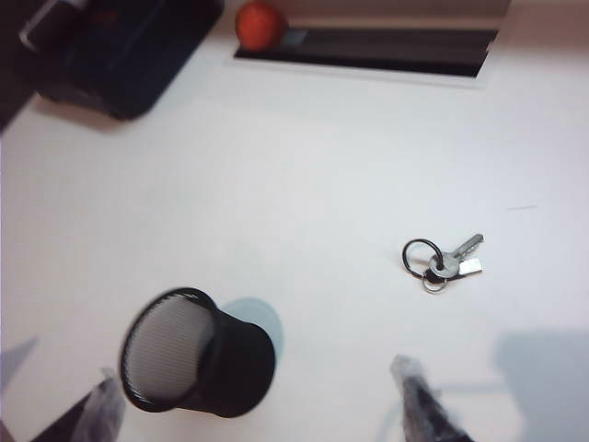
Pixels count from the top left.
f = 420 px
Prompt: By how much does the camera's distance to the point at 254,177 exceed its distance to the point at 362,317?
Response: 5.6 inches

Prompt: how far away is the point at 257,360 from the point at 216,398
Response: 1.9 inches

Prompt: farther from camera: the point at 216,398 or the point at 6,99?
Response: The point at 6,99

Prompt: I'd like to know which is nearer the camera: the point at 258,402 or the point at 171,253.
Response: The point at 258,402

Prompt: From where this photo was taken, how far away is the point at 257,360?
Response: 14.0 inches

Prompt: What's the straight distance from the point at 254,177 over to the point at 6,99?
Response: 28.8 inches

